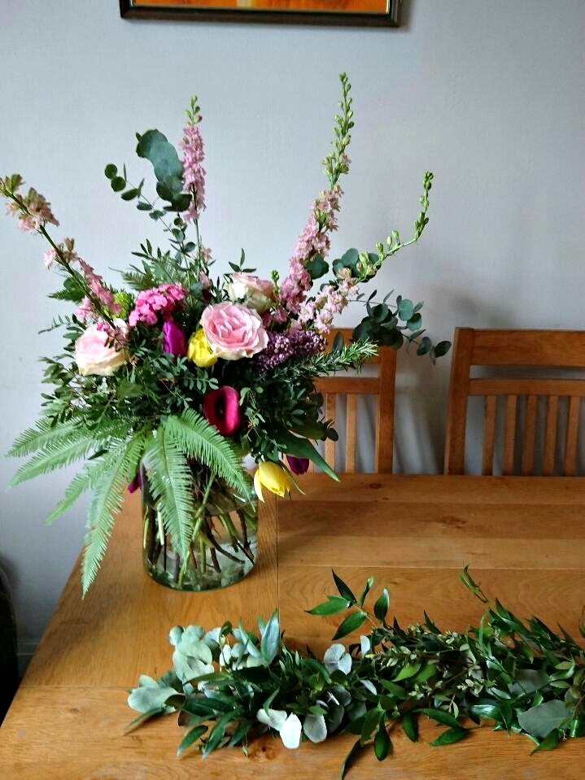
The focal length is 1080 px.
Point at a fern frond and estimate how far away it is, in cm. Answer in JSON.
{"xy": [107, 503], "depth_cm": 124.8}
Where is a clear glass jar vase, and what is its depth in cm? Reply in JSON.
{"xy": [208, 542], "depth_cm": 143.5}
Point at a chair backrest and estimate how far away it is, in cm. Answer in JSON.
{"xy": [351, 396], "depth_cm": 192.7}
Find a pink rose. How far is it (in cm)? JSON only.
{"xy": [233, 331], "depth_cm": 127.8}
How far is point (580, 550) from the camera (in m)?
1.577
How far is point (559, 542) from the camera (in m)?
1.601
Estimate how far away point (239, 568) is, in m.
1.466
